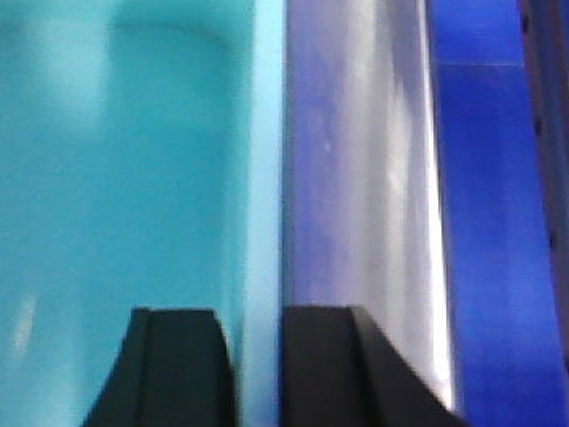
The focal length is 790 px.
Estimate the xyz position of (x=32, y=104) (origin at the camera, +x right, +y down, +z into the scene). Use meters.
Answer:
(-0.067, -0.029, 0.207)

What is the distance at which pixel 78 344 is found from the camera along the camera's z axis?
0.19 metres

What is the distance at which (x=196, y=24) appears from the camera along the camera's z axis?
0.701ft

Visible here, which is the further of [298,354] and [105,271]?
[105,271]

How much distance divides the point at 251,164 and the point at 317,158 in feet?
0.24

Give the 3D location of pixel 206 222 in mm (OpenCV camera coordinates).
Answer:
(-21, 2, 213)

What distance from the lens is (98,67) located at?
0.21 meters

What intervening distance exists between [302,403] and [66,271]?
0.12m

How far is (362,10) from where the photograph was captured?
0.20 meters

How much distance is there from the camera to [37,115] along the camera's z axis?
206 mm

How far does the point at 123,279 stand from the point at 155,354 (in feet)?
0.32

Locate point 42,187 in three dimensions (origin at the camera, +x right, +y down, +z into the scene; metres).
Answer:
(-0.062, -0.007, 0.201)

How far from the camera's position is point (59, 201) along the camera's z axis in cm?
20.0

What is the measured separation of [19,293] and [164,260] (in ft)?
0.12

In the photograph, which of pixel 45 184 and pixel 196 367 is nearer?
pixel 196 367

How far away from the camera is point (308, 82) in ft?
0.64

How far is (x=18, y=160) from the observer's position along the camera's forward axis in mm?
202

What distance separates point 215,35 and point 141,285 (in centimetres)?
7.6

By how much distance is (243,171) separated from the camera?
0.460 ft

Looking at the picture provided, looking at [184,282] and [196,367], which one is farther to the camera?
[184,282]

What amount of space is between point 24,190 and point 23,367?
0.145ft
